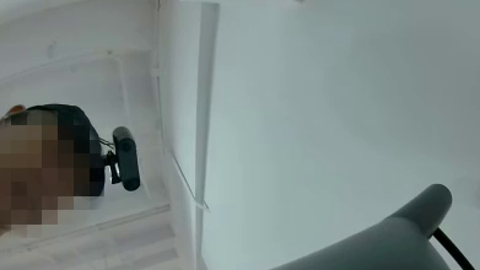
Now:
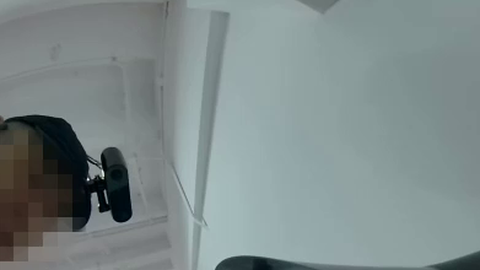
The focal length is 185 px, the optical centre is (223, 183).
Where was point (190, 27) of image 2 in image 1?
[183, 18]
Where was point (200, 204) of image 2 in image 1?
[201, 188]
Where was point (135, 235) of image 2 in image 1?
[139, 225]
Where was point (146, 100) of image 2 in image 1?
[143, 91]
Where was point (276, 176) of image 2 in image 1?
[268, 153]
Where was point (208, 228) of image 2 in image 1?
[209, 211]
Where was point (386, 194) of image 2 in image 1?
[363, 160]
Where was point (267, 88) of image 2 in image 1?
[256, 73]
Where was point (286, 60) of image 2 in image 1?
[272, 46]
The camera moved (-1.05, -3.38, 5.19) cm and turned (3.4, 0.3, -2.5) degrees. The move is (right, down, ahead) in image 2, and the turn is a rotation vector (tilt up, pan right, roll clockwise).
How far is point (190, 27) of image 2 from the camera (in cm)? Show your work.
Match in image 1: (183, 18)
Lens distortion: too large to triangulate
Estimated depth ≈ 73.9 cm
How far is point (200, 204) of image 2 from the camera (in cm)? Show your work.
Match in image 1: (201, 188)
Lens distortion: small
Corrected for the turn = (201, 188) rotated by (-3.4, -0.3, 2.5) degrees = (200, 198)
Shift in y = 198 - 204 = -6 px, too small to triangulate
Estimated depth ≈ 119.9 cm
